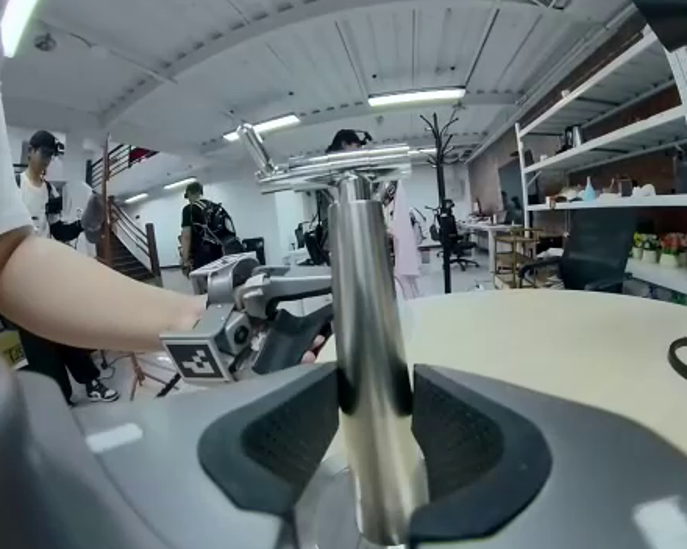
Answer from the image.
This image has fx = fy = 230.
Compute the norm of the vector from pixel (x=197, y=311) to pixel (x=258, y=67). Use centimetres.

301.9

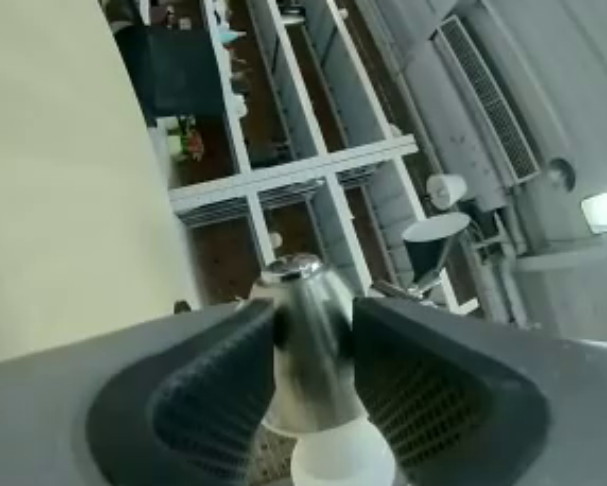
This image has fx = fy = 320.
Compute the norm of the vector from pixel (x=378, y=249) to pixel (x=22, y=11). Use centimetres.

224.8

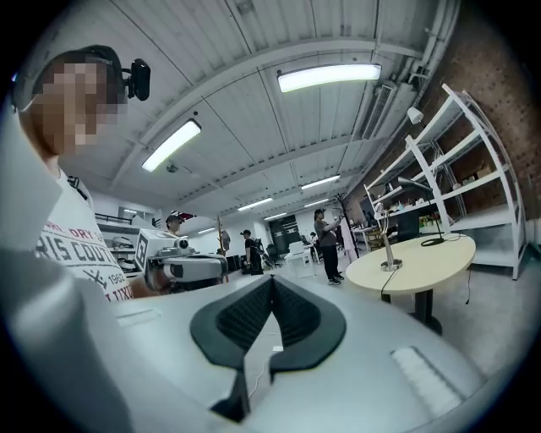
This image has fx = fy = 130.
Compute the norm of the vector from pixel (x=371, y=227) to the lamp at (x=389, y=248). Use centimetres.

390.1

